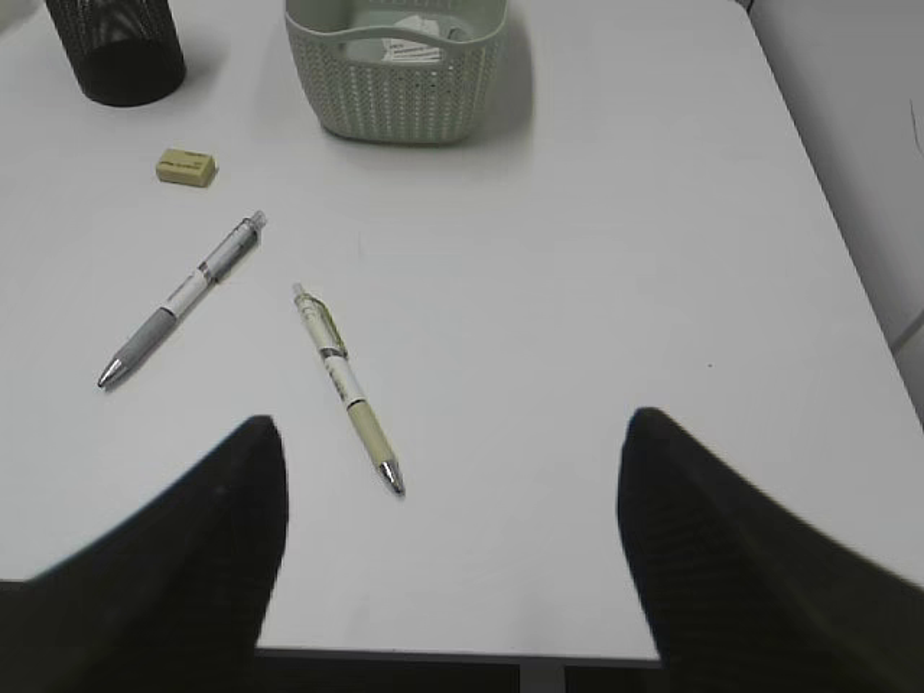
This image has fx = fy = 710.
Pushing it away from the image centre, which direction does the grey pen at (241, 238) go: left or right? left
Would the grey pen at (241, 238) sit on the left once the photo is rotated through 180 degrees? no
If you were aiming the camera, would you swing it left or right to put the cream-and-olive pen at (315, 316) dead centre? left
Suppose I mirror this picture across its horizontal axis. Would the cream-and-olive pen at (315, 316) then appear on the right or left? left
